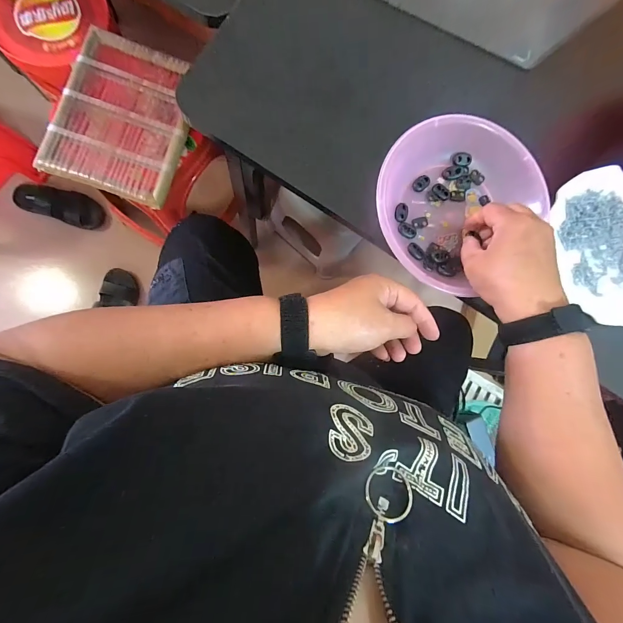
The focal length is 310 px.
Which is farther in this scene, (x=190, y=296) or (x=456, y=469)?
(x=190, y=296)

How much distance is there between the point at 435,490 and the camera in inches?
7.63

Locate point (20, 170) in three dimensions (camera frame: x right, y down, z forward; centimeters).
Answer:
(-83.7, -40.6, 90.0)

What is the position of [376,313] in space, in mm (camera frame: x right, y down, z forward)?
(51, 2, 246)

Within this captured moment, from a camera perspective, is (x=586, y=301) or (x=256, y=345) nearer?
(x=256, y=345)

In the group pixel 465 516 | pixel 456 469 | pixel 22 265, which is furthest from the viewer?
pixel 22 265

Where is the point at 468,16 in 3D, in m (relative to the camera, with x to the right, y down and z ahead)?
(0.216, -0.407, 0.432)

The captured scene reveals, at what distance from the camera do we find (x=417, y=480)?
19.6 cm

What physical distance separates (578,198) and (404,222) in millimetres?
216

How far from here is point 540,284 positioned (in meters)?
0.28

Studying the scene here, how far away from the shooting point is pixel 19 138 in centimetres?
87.4

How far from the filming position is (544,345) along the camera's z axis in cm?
27.0

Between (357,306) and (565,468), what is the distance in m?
0.23

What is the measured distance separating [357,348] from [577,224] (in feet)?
1.10

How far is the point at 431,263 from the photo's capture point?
35.4cm

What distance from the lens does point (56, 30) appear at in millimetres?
698

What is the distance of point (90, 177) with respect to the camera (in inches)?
22.76

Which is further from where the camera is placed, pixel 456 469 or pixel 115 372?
pixel 115 372

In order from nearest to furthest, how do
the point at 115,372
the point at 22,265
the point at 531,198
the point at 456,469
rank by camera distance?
1. the point at 456,469
2. the point at 115,372
3. the point at 531,198
4. the point at 22,265

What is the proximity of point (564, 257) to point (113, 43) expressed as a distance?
0.84 metres

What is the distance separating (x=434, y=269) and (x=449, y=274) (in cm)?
1.8

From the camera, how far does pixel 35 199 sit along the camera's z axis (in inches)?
35.67

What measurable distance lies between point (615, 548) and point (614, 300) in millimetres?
266
